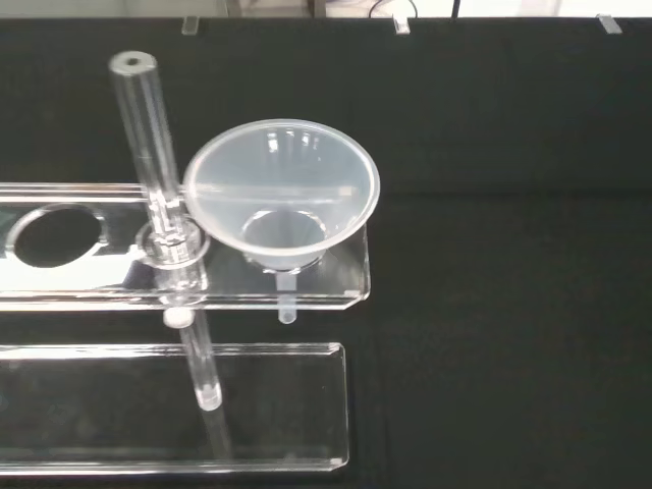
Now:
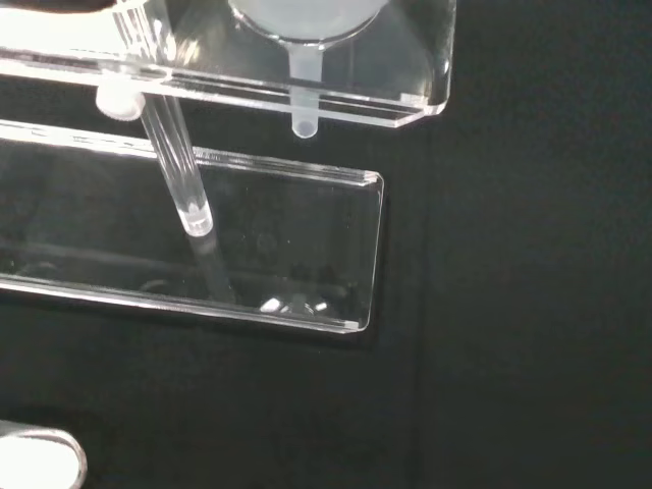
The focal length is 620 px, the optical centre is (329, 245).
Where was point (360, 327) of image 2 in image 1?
[343, 462]
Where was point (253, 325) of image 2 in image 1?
[259, 476]
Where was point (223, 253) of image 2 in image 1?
[230, 421]
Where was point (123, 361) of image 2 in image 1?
out of view
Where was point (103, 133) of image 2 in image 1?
[132, 344]
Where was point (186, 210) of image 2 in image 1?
[202, 390]
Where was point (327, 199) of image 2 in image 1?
[304, 368]
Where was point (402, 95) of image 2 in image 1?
[346, 291]
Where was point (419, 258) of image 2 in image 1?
[379, 403]
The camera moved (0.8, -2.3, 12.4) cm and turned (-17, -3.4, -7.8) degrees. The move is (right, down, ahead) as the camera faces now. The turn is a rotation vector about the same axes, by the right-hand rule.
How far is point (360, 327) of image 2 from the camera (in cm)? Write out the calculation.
Match in image 1: (343, 462)
Lens distortion: small
With the camera's turn undone = (343, 462) rotated by (17, 3.4, 7.8) degrees = (362, 273)
Parallax in y = 273 - 327 = -54 px
Pixels from centre = 273 - 245 = 28 px
Depth = (focal length * move down - pixels from centre * move ahead) / parallax = (620 * (-2.3) - 28 * 12.4) / (-54) = (-1426 - 347.2) / (-54) = -1773.2 / (-54) = 32.8 cm
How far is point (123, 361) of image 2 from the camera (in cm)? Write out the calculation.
Match in image 1: out of view, so can't triangulate
Estimated depth ≈ 31.5 cm
